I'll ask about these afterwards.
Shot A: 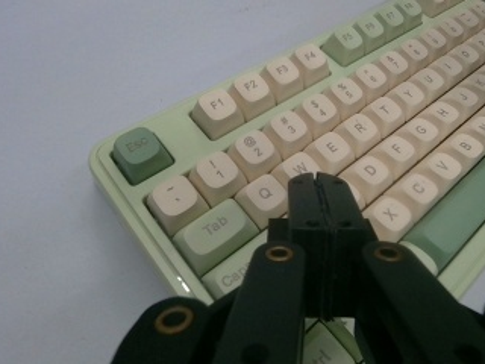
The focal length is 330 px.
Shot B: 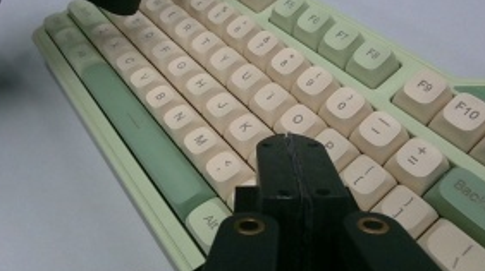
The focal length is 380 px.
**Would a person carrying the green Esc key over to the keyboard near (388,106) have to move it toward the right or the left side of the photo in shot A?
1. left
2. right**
2

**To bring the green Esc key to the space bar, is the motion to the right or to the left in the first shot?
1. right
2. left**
1

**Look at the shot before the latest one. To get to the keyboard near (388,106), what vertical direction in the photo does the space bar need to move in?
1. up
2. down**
1

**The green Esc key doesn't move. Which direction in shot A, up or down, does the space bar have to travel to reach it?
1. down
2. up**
2

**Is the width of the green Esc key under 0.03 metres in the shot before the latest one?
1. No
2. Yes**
2

